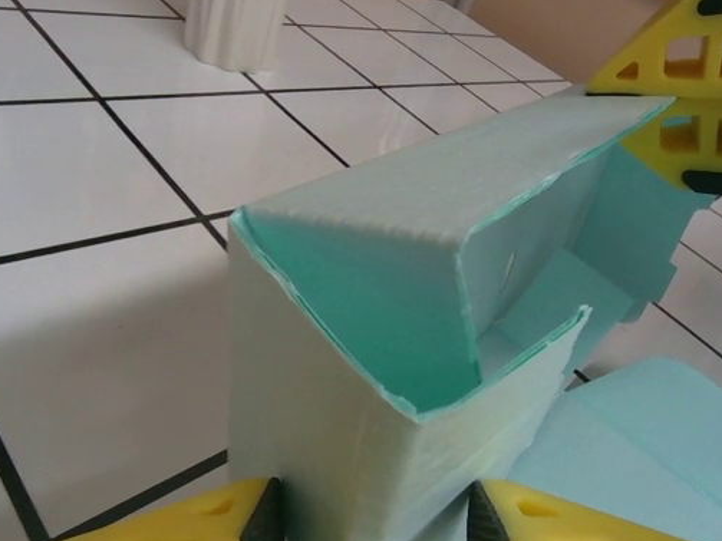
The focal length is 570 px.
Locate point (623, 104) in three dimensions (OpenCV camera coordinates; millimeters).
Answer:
(68, -43, 147)

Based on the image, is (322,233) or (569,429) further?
(569,429)

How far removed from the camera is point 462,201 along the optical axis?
0.08m

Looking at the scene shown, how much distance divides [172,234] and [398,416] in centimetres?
18.3

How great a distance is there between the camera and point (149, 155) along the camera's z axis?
263 millimetres

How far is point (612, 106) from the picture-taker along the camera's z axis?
146mm

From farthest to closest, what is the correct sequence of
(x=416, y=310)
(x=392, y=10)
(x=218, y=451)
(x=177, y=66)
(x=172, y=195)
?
(x=392, y=10) > (x=177, y=66) > (x=172, y=195) > (x=218, y=451) > (x=416, y=310)

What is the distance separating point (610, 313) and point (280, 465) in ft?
0.63

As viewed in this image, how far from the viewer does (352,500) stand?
0.241ft

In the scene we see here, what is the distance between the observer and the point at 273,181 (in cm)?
28.0

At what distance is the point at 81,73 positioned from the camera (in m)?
0.30

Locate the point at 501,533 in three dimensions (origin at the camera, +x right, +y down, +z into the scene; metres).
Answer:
(0.018, 0.034, 0.072)

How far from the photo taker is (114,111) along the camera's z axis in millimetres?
281

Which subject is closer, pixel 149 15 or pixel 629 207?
pixel 629 207

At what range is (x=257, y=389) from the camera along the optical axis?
9.2 cm

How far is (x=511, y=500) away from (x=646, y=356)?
0.736 feet

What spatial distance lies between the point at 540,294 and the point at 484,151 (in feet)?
0.50

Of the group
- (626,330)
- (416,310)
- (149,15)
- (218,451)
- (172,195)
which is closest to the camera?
(416,310)

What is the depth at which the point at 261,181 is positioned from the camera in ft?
0.91

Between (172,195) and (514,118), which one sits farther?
(172,195)

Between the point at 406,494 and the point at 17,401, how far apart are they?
0.13 metres

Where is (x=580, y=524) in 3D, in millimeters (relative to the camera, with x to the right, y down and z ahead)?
(28, 33, 71)

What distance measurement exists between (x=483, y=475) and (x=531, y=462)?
117 millimetres
